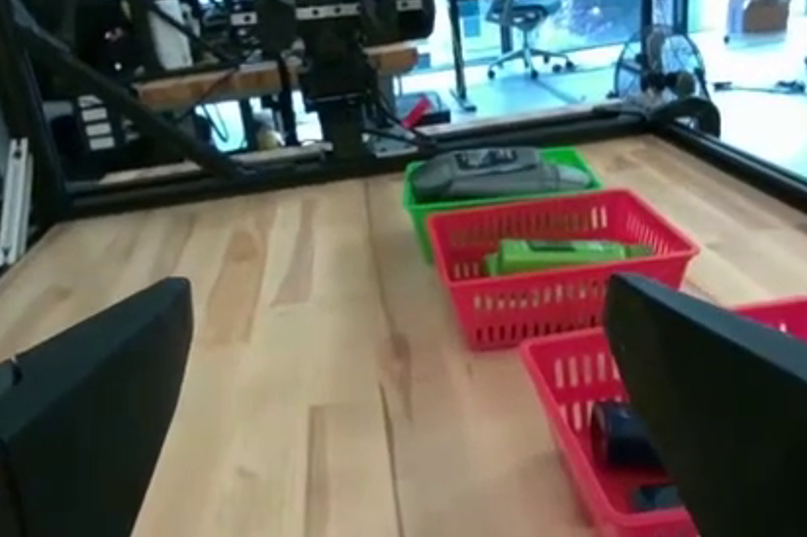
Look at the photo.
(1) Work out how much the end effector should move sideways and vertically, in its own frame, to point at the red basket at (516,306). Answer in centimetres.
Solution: It's 8.8 cm right and 14.0 cm down in the gripper's frame.
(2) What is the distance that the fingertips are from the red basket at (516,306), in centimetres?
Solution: 29.7 cm, roughly.
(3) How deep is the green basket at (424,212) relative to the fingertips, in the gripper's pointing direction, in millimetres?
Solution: Approx. 374 mm.
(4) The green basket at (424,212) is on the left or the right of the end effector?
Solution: The answer is right.
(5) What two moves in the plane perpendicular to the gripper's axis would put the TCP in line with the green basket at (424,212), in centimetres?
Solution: You'd move 4.4 cm right and 12.8 cm down.
